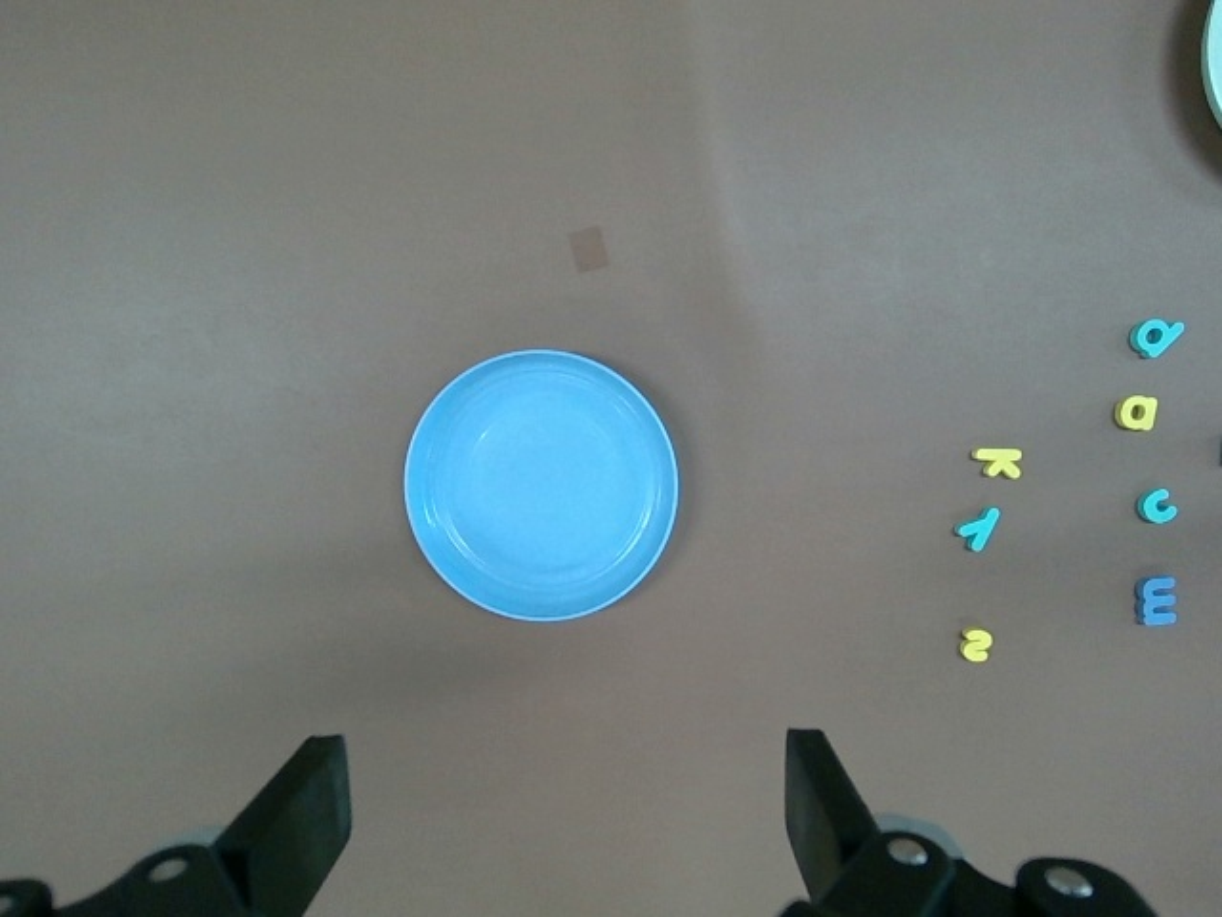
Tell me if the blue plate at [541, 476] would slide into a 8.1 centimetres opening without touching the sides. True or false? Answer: false
